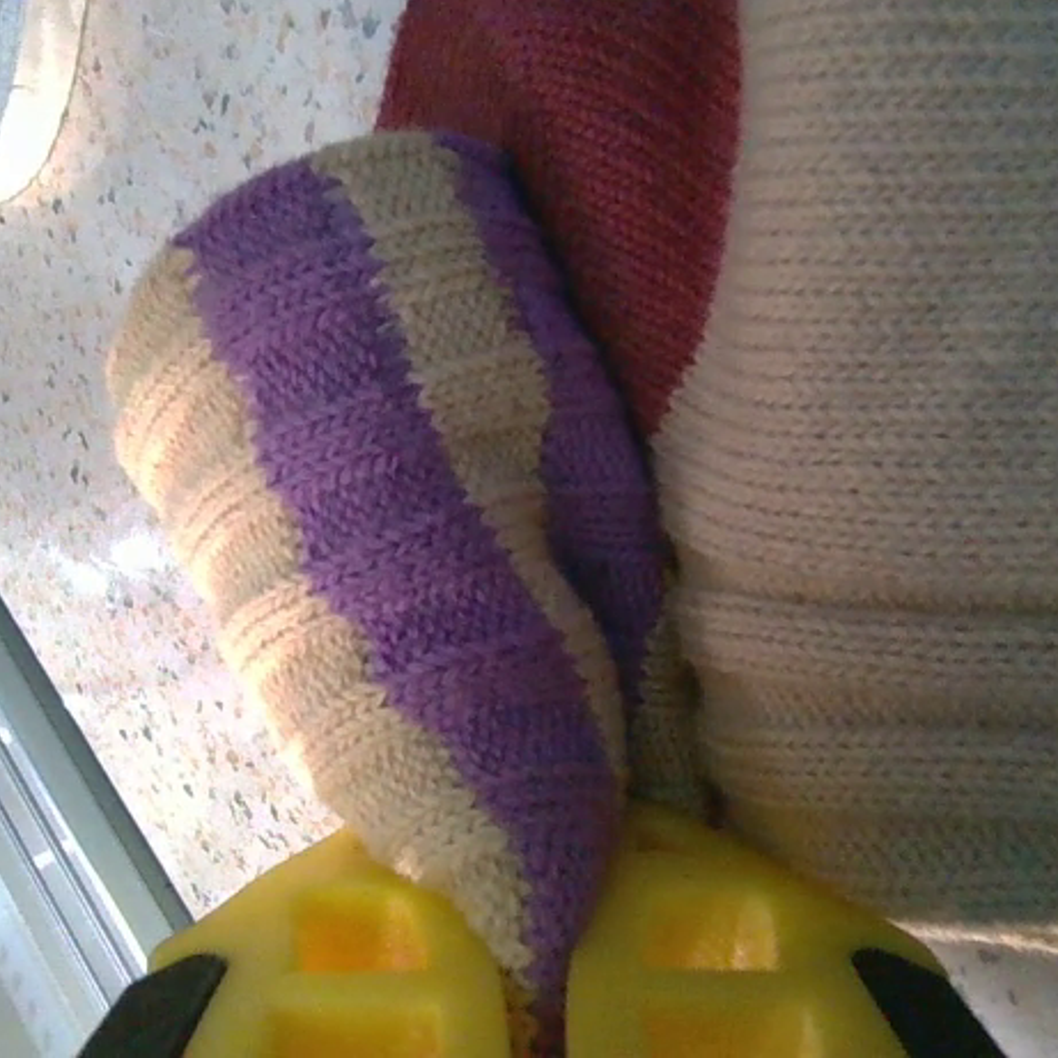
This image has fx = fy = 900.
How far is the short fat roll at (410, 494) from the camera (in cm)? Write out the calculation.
Actual size: about 6.0 cm
Edges: (243, 183), (605, 857)
Size in pixels = sqrt((605 - 243)^2 + (857 - 183)^2) = 765 px
Distance = focal length * actual size / size in pixels = 900 * 6.0 / 765 = 7.1 cm
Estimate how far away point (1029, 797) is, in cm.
6.3
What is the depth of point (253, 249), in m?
0.07
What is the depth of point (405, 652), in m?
0.07
